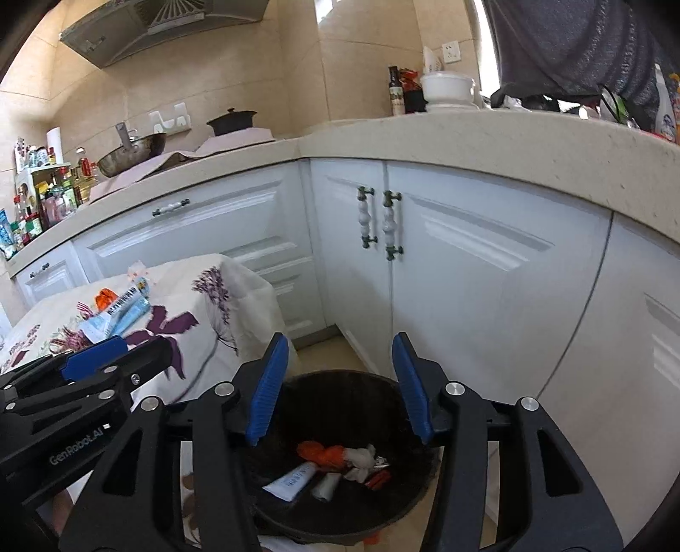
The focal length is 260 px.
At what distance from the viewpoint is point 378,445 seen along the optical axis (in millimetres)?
373

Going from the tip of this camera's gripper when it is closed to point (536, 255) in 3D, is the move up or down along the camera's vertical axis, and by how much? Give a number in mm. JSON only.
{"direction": "up", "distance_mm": 55}

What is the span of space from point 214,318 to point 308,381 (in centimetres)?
17.5

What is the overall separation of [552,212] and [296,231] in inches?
28.11

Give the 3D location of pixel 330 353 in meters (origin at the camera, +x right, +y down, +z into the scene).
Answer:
(-0.039, 0.297, 0.952)

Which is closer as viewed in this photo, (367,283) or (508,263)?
(508,263)

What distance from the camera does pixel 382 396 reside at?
0.37m

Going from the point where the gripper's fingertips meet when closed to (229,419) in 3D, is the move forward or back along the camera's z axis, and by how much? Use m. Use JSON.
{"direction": "back", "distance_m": 0.066}

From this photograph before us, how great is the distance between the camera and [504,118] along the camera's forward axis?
156 mm

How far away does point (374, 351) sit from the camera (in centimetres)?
70.5

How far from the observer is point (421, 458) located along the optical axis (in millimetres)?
268

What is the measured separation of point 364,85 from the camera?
2.405ft

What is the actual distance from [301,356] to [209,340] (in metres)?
0.69

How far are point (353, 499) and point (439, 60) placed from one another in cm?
124.4

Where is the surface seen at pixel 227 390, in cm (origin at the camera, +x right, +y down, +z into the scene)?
(-3.6, 3.7, 7.2)

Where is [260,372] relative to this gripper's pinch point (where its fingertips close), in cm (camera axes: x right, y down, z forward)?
(-3.0, -0.1, -4.4)

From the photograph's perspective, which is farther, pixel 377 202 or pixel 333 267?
pixel 333 267

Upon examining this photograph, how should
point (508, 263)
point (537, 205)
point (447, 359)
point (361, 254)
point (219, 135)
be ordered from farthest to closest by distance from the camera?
point (219, 135) > point (361, 254) > point (447, 359) > point (508, 263) > point (537, 205)

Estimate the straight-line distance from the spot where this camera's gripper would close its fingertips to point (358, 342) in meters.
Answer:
0.72

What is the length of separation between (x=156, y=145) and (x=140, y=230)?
1.214 feet

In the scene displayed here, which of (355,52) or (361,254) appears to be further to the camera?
(355,52)

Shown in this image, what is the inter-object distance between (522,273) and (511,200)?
7.6 cm

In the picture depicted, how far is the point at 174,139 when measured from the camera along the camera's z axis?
91.8cm

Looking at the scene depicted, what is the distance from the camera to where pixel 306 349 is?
3.237 feet

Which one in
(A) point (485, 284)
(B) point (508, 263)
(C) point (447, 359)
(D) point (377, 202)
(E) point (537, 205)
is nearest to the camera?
(E) point (537, 205)

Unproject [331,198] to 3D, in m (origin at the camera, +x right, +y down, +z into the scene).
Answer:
(-0.024, -0.193, 0.647)

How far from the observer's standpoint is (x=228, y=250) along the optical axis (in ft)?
2.39
